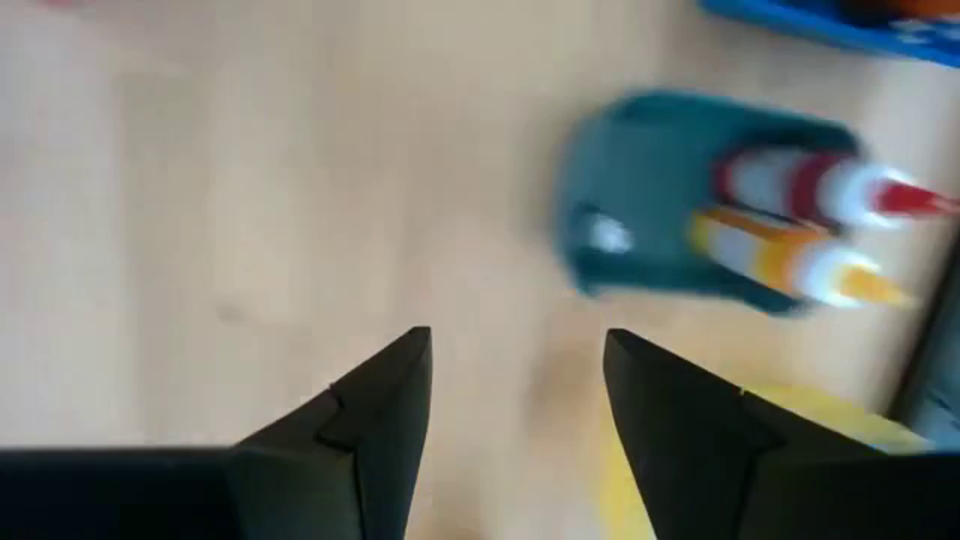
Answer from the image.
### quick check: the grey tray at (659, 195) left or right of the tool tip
Aligning the TCP with the grey tray at (659, 195) requires a shift to the right.

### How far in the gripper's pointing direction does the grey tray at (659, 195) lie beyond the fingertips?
The gripper's remaining advance to be level with the grey tray at (659, 195) is 194 millimeters.

